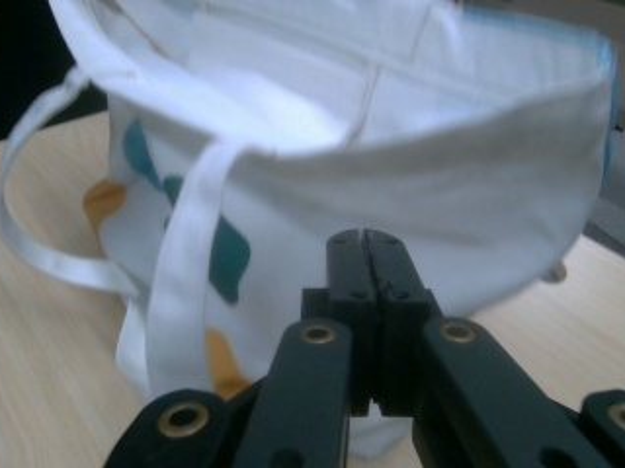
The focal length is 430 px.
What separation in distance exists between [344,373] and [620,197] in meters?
1.946

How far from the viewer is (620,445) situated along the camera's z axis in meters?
0.049

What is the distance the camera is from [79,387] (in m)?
0.310

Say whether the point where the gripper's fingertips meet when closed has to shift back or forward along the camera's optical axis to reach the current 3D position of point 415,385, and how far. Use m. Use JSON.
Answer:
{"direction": "back", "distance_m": 0.039}

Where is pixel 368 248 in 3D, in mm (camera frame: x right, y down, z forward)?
(13, 3, 99)

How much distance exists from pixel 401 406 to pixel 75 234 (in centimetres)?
42.6

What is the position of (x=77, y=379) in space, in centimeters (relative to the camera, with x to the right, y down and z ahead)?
(-17.3, 10.7, 31.5)

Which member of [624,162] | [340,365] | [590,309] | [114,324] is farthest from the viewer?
[624,162]

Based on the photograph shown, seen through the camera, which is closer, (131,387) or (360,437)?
(360,437)

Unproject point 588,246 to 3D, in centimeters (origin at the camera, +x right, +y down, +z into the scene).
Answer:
(30.4, 1.4, 45.8)

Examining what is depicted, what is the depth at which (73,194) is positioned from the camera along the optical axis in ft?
1.518

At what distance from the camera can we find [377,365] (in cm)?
7.7

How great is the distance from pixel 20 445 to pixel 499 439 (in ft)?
1.099

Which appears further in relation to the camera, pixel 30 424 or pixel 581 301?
pixel 581 301

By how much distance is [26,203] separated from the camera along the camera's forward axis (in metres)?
0.448

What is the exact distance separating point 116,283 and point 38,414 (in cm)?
10.1

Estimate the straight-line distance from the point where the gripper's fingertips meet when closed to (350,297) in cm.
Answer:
3.5

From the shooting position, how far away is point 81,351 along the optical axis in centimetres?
33.0

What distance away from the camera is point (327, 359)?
0.063 m

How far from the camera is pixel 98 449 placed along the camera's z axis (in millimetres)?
281

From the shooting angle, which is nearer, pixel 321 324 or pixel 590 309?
pixel 321 324

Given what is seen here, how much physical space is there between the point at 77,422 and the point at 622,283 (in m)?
0.497

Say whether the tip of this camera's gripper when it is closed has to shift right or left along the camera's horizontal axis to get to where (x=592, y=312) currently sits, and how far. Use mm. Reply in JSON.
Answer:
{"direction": "right", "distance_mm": 252}

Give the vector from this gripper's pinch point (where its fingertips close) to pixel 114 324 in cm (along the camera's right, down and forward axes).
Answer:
(-17.3, 6.8, 23.7)

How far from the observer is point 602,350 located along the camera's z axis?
36.1 cm

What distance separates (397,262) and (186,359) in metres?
0.090

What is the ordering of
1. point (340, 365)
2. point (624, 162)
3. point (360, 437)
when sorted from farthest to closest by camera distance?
point (624, 162) → point (360, 437) → point (340, 365)
